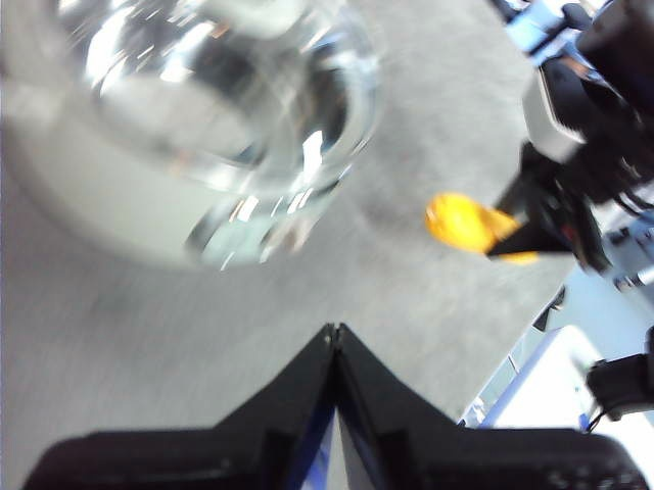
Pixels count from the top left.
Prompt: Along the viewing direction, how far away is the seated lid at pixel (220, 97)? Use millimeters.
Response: Depth: 444 mm.

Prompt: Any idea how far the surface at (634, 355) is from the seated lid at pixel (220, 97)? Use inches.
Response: I'd say 21.2 in.

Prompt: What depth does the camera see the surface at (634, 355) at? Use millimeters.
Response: Close to 539 mm.

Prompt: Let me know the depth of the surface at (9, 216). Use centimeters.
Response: About 32.3 cm from the camera.

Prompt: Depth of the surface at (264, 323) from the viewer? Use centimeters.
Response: Its depth is about 38.5 cm.

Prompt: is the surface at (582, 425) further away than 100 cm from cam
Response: No

